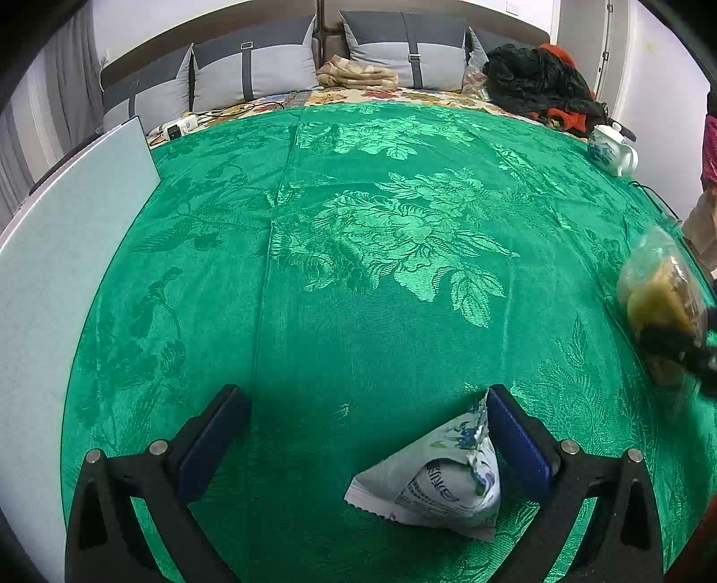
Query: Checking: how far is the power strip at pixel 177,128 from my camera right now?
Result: 0.602 m.
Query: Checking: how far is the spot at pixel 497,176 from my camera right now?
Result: 0.231 m.
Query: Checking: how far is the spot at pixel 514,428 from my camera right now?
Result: 0.077 m.
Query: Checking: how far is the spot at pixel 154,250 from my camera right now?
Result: 0.173 m.
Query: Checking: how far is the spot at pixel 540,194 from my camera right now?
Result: 0.217 m.
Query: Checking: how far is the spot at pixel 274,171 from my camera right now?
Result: 0.233 m.
